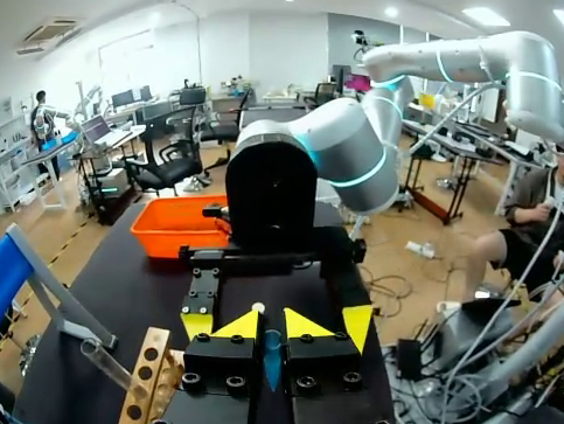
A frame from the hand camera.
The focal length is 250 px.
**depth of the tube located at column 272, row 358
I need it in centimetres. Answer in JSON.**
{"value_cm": 9.9}

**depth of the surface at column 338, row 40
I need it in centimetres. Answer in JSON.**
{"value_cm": 416.2}

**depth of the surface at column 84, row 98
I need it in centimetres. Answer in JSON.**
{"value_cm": 206.2}

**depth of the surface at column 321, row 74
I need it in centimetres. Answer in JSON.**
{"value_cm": 455.3}

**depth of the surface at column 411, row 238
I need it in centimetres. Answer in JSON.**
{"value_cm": 182.8}

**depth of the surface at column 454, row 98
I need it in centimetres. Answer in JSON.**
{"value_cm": 395.2}

